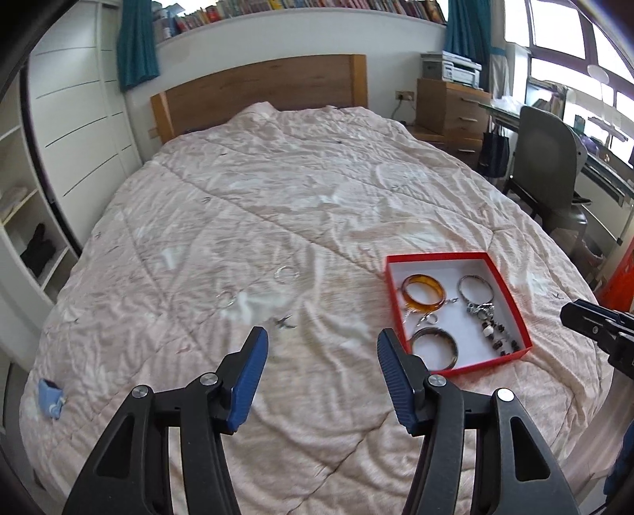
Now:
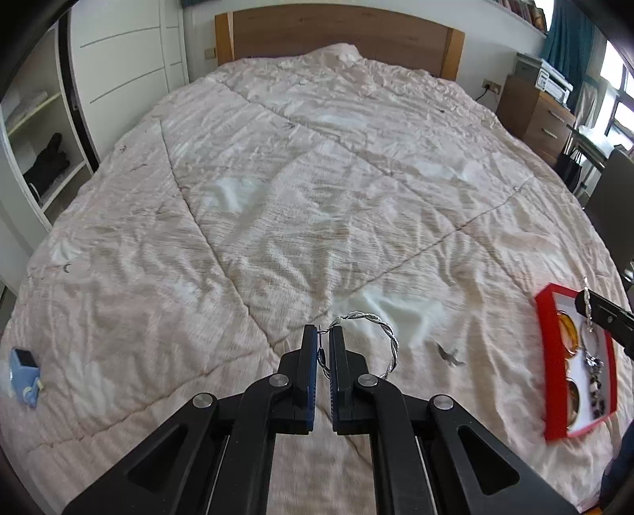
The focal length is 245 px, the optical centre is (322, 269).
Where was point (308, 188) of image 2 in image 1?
[212, 244]
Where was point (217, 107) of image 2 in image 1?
[161, 191]
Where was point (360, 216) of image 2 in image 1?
[237, 254]
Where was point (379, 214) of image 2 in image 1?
[250, 249]
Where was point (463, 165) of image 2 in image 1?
[334, 189]
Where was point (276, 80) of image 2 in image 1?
[204, 154]
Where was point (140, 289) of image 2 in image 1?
[125, 320]
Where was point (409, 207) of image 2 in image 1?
[273, 238]
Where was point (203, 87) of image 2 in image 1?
[149, 172]
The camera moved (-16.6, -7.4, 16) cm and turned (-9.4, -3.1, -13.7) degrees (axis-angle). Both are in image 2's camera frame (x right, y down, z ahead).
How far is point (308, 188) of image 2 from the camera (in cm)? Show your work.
Match in image 1: (212, 244)
Lens distortion: too large to triangulate
Estimated depth ≈ 32.6 cm
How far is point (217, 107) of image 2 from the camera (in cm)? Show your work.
Match in image 1: (161, 191)
Lens distortion: too large to triangulate
Estimated depth ≈ 55.7 cm
